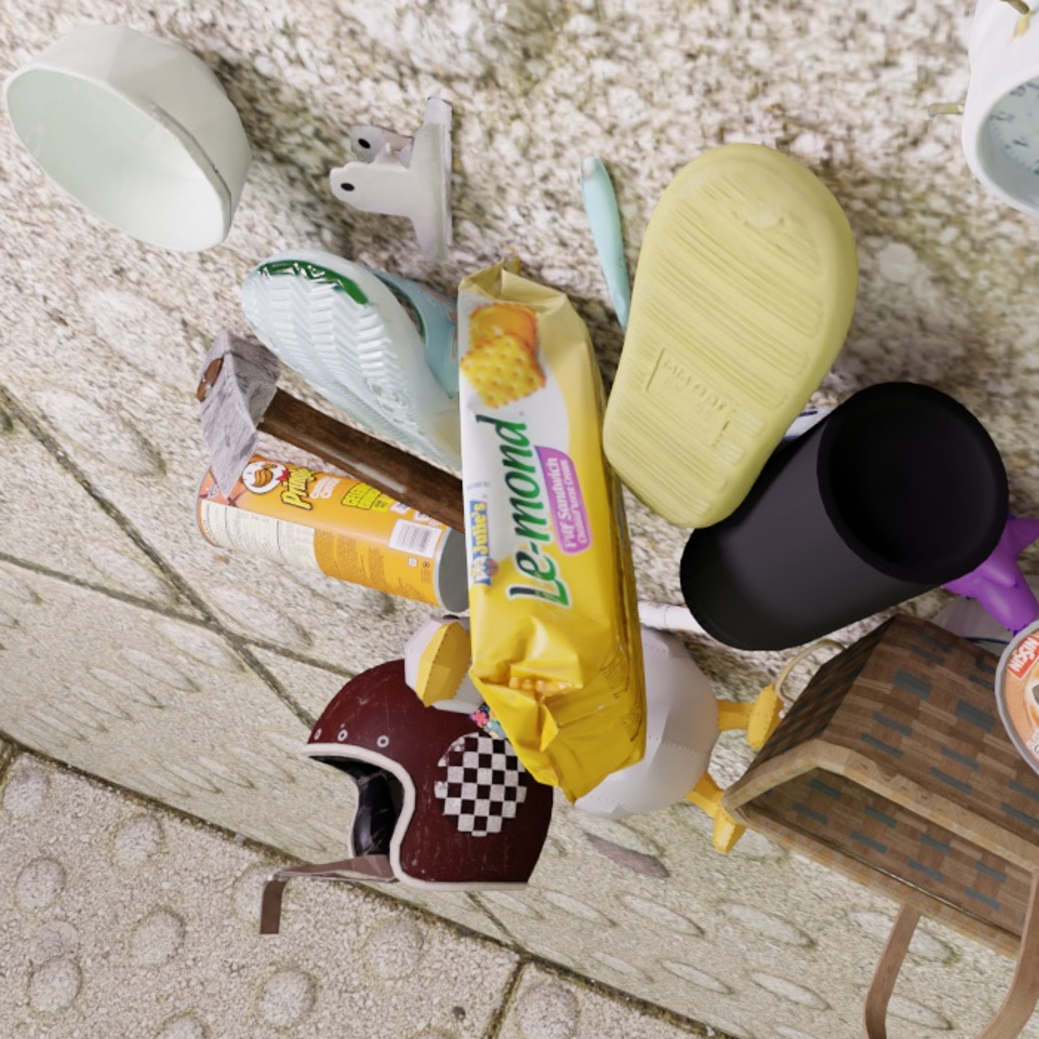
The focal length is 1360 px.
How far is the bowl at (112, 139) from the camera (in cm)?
65.0
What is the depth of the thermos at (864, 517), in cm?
64.1
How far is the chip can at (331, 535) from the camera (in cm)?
98.2
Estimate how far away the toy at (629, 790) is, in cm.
97.8
